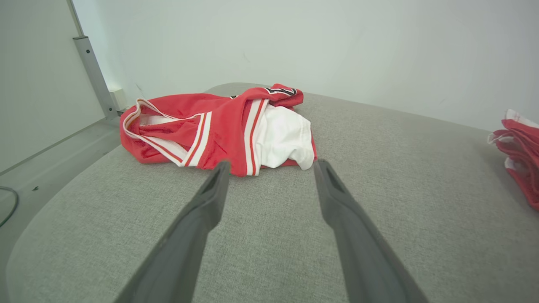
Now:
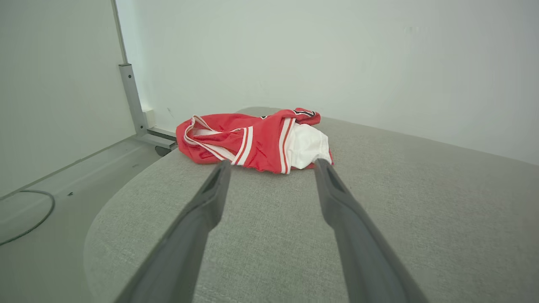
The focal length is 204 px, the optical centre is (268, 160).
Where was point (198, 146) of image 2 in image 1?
[141, 141]
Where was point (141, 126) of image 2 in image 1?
[110, 108]
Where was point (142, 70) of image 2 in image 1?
[103, 43]
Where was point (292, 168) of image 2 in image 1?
[262, 167]
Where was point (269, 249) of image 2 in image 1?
[222, 290]
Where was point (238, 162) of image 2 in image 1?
[190, 162]
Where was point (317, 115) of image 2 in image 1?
[299, 93]
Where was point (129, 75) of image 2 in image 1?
[88, 50]
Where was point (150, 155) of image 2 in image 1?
hidden
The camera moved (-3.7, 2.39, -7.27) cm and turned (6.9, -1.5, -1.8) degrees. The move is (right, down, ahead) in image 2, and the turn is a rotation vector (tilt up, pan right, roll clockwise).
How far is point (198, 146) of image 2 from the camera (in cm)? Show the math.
Match in image 1: (141, 141)
Lens distortion: small
Corrected for the turn = (141, 141) rotated by (-6.9, 1.5, 1.8) degrees = (149, 162)
Parallax in x = 149 − 198 = -49 px
Pixels from centre = 149 − 268 = -119 px
Depth = (focal length × move right − pixels from centre × move ahead) ÷ parallax = (204 × (-3.7) − (-119) × (-7.27)) ÷ (-49) = (-754.8 − 865.13) ÷ (-49) = -1619.93 ÷ (-49) = 33.1 cm
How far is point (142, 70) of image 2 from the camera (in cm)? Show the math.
Match in image 1: (103, 43)
Lens distortion: too large to triangulate
Depth by eye ≈ 87.5 cm
